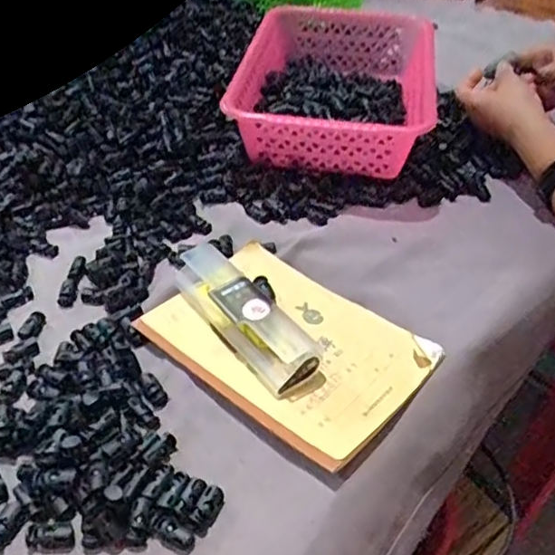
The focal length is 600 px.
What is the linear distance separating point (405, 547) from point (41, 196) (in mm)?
474

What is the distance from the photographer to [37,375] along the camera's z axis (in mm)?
450

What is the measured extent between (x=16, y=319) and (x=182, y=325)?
141 mm

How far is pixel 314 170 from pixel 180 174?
0.466 ft

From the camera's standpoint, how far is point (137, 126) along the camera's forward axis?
0.662 metres

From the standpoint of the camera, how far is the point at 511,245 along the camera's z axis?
1.898 ft

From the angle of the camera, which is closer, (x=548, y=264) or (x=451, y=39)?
(x=548, y=264)

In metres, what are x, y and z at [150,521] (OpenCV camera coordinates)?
(-0.078, 0.150, 0.365)

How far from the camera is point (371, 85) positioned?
69.6 centimetres

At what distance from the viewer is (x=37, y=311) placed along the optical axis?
0.506 metres

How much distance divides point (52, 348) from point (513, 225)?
449 mm

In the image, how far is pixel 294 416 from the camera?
427 millimetres

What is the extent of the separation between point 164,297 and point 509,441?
542mm

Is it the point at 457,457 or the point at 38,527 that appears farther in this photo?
the point at 457,457

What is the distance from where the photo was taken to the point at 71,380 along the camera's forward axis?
0.440 m

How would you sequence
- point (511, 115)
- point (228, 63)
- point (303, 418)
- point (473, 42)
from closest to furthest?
1. point (303, 418)
2. point (511, 115)
3. point (228, 63)
4. point (473, 42)

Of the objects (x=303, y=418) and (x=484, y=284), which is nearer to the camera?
(x=303, y=418)

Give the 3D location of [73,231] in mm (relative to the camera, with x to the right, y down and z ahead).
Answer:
(-206, -47, 606)

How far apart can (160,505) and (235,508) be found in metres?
0.049

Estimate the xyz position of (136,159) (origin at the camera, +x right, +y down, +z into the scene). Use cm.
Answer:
(-15.2, -12.7, 64.6)

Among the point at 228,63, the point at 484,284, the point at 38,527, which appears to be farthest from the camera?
the point at 228,63

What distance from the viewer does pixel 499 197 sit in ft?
2.100

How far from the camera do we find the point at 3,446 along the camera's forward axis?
1.306 ft
